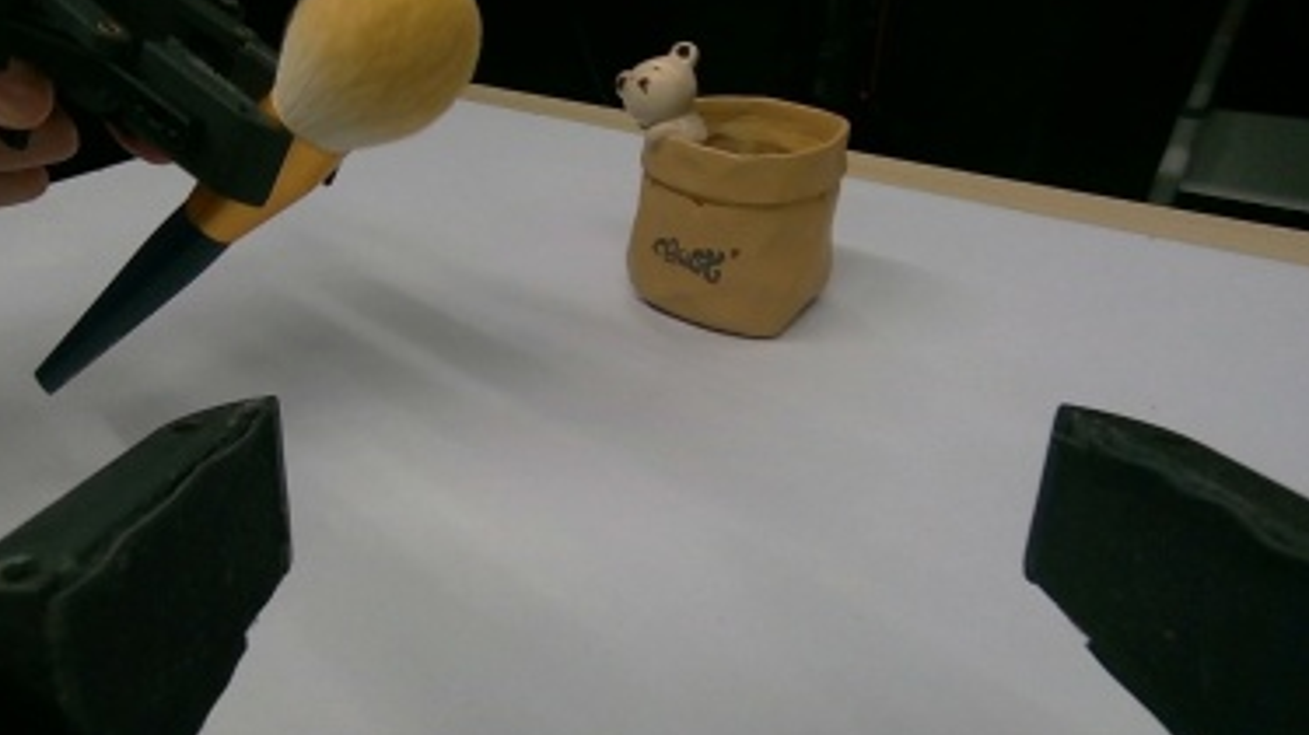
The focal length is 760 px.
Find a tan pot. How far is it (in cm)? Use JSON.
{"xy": [736, 197], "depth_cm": 27.5}
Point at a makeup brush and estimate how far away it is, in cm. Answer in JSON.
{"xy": [376, 57], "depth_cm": 17.4}
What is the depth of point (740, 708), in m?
0.18
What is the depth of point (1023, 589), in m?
0.20
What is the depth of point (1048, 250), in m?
0.35
